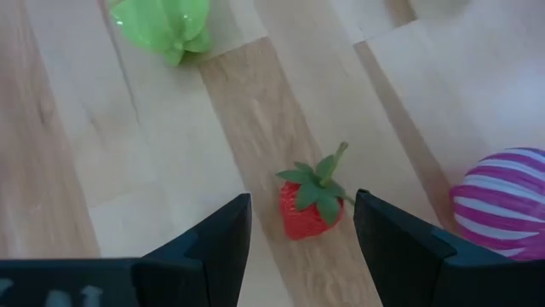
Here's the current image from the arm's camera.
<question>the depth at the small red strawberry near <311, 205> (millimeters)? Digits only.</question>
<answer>123</answer>
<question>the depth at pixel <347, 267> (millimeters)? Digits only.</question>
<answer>146</answer>
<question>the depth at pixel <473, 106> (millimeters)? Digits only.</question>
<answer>156</answer>
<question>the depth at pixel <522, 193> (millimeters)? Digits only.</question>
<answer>107</answer>
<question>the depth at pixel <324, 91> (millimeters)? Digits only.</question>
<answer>160</answer>
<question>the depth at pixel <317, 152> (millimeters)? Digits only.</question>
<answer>156</answer>
